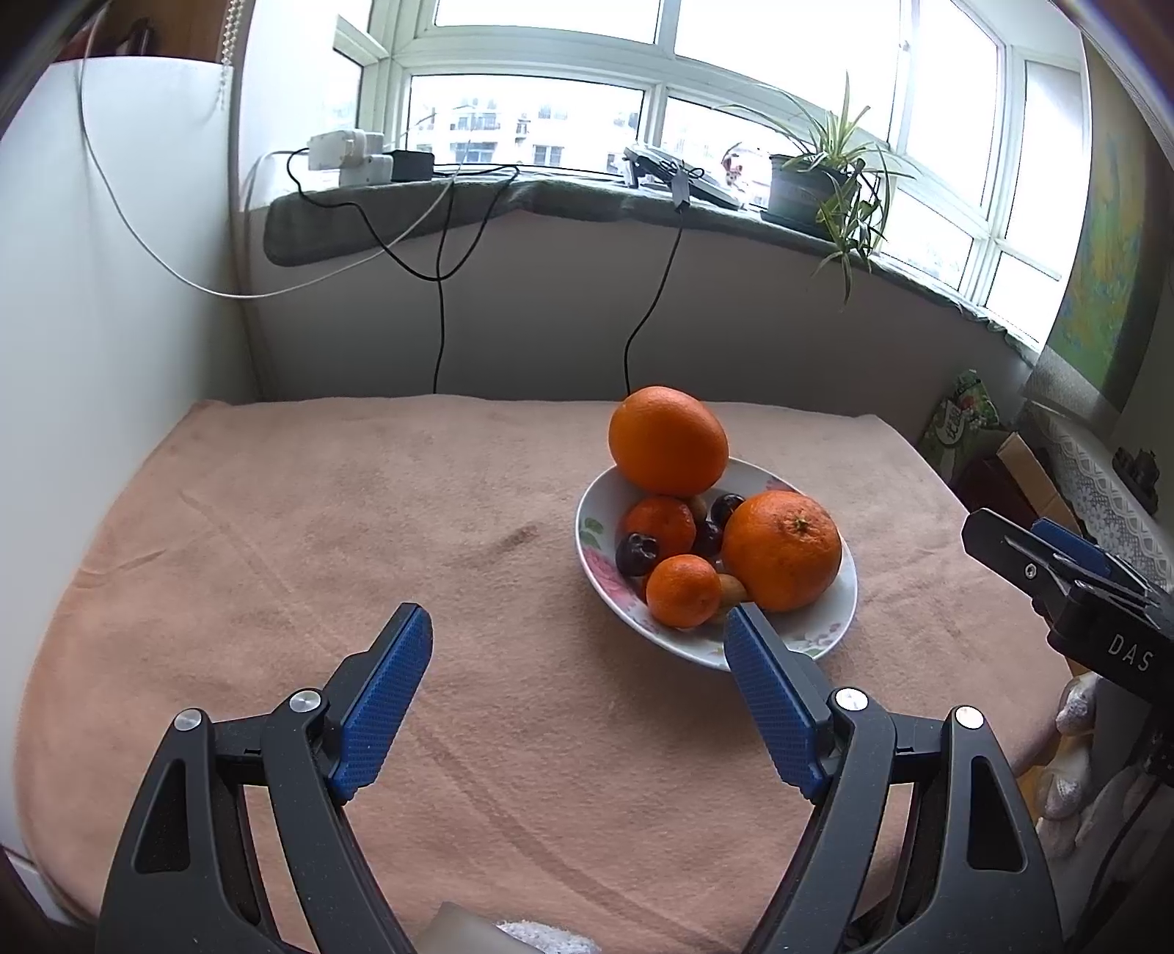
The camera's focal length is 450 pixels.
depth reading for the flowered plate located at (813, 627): 219 mm
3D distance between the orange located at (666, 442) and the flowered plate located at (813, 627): 136 mm
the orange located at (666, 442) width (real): 76 mm
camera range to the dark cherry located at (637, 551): 235 mm
